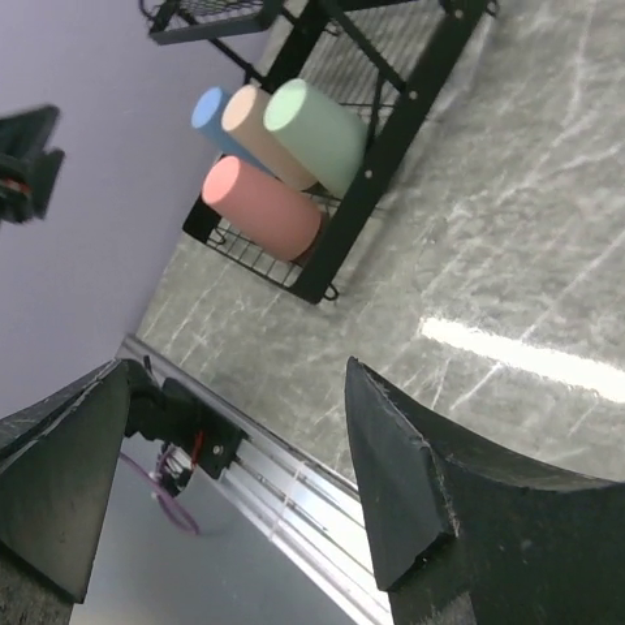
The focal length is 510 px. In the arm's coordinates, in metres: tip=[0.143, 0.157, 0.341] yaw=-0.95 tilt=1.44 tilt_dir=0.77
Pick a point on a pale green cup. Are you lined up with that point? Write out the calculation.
Pale green cup: pixel (324, 136)
Spot straight below the gripper: (600, 498)
Error right in the image ≈ -0.120 m
Error up in the image ≈ 0.353 m
Image right, in the arm's axes = (cos(yaw), sin(yaw)) = (cos(-0.95), sin(-0.95)) = (0.582, -0.813)
Image up, in the arm's axes = (-sin(yaw), cos(yaw)) = (0.813, 0.582)
Move = error right * image right + error up * image up = -0.120 * (0.582, -0.813) + 0.353 * (0.813, 0.582) = (0.217, 0.303) m
New position = tip + move = (0.143, 0.157) + (0.217, 0.303) = (0.360, 0.460) m
Distance to move = sqrt(0.217^2 + 0.303^2) = 0.373 m
Lined up (within 0.02 m)? 0.373 >= 0.02, so no
